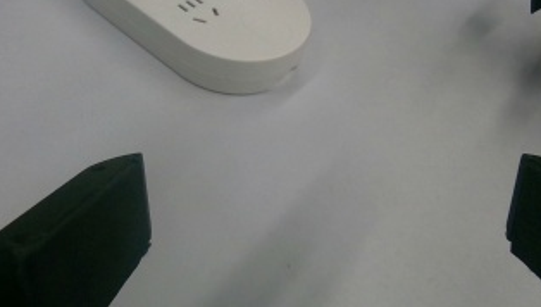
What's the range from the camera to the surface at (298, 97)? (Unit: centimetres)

24.8 centimetres

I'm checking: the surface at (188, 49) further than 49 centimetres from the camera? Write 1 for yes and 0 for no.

0

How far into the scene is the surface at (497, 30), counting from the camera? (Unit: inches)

13.7 inches

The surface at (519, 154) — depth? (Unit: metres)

0.261 metres

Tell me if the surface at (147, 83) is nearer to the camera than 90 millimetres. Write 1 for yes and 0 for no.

0

